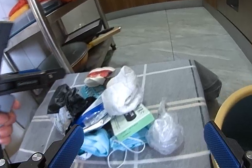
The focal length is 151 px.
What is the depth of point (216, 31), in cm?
99.2
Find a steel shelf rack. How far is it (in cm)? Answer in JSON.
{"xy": [46, 19], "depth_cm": 39.0}
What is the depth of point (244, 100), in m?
0.27
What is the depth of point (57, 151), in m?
0.07
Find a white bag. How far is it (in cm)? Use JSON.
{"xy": [122, 92], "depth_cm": 26.3}
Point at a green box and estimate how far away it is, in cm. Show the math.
Location: (131, 122)
Endpoints: (113, 132), (148, 109)
Size in pixels = sqrt((148 - 113)^2 + (132 - 109)^2) = 42 px
Actual size ≈ 7.0 cm
Depth = focal length * actual size / size in pixels = 151 * 7.0 / 42 = 25.2 cm
